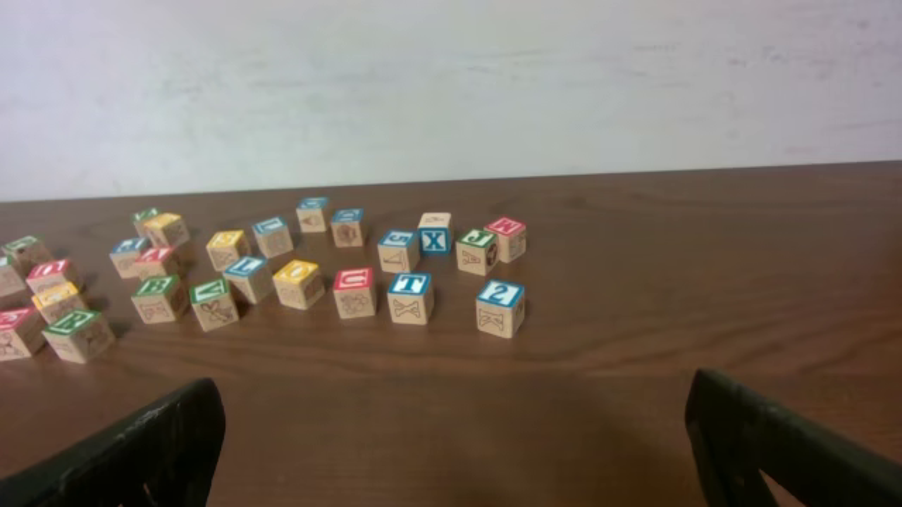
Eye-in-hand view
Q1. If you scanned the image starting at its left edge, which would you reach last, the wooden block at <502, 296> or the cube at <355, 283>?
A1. the wooden block

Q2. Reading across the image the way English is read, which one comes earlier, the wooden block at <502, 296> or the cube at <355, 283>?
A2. the cube

